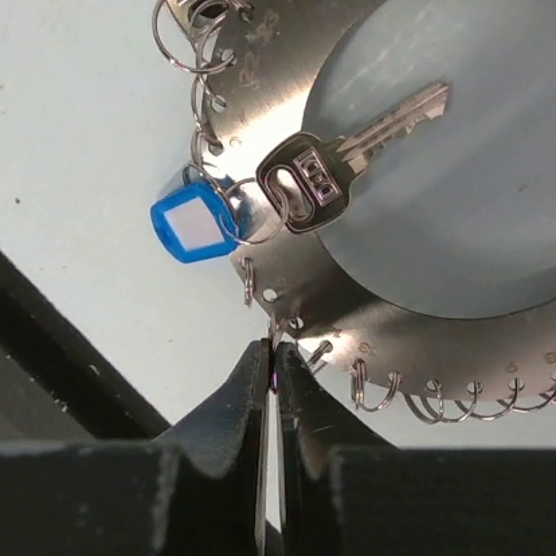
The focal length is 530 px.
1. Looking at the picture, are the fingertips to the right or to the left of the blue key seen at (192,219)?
right
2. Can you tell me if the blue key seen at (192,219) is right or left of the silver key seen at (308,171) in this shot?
left
